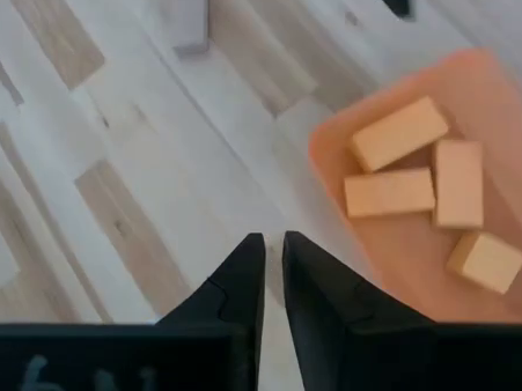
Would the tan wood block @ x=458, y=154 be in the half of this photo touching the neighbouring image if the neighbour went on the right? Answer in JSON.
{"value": "yes"}

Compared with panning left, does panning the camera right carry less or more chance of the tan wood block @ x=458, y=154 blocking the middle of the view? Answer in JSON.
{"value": "more"}

